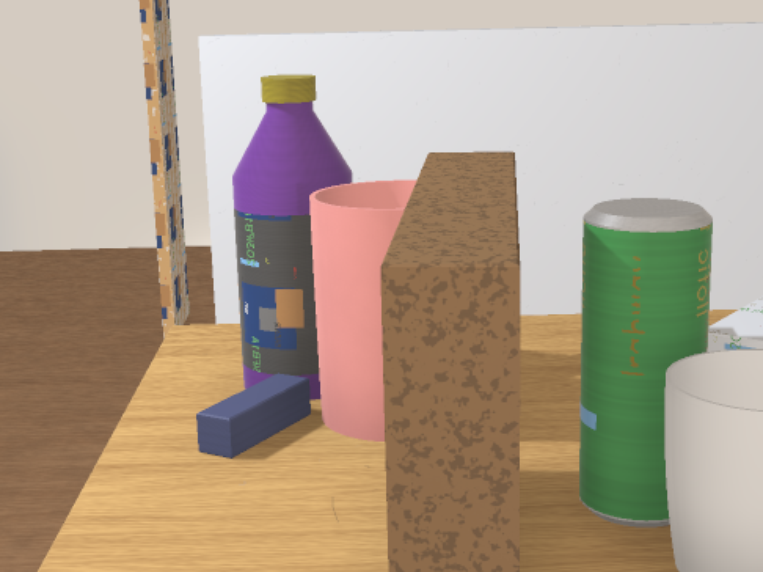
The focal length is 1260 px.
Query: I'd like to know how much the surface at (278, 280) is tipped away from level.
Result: Roughly 90°
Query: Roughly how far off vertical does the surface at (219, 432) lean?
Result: Roughly 0°
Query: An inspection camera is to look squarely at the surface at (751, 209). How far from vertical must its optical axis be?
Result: Roughly 90°
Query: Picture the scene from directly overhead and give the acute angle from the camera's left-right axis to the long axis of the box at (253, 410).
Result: Roughly 60°
